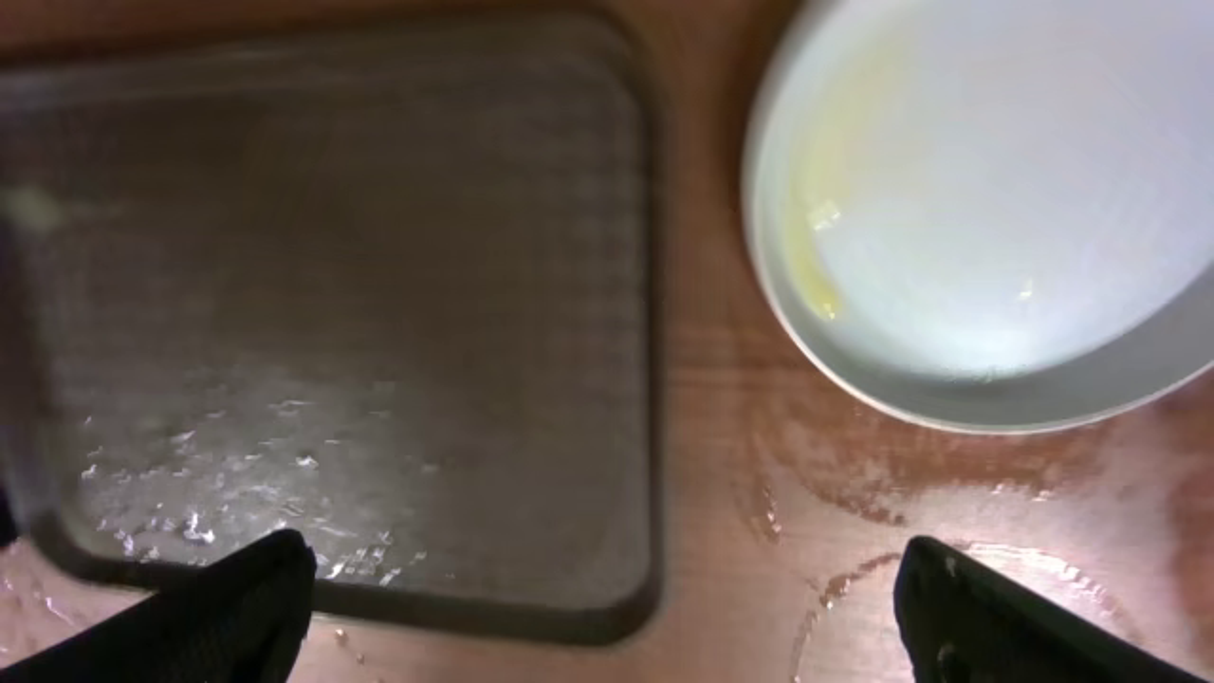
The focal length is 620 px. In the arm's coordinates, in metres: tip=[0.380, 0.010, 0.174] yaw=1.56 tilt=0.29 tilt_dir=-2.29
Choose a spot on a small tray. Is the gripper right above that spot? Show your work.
Small tray: pixel (331, 238)
Going straight down, the gripper lands at: (696, 318)
Gap right in the image ≈ -0.181 m
Gap up in the image ≈ 0.032 m
Image right, in the arm's axes = (cos(yaw), sin(yaw)) = (cos(1.56), sin(1.56)) = (0.011, 1.000)
Image up, in the arm's axes = (-sin(yaw), cos(yaw)) = (-1.000, 0.011)
Move = gap right * image right + gap up * image up = -0.181 * (0.011, 1.000) + 0.032 * (-1.000, 0.011) = (-0.034, -0.181) m
Target = tip + move = (0.380, 0.010) + (-0.034, -0.181) = (0.346, -0.171) m
Distance to move = sqrt((-0.034)^2 + (-0.181)^2) = 0.184 m
Lined up (within 0.02 m)? 0.184 >= 0.02, so no
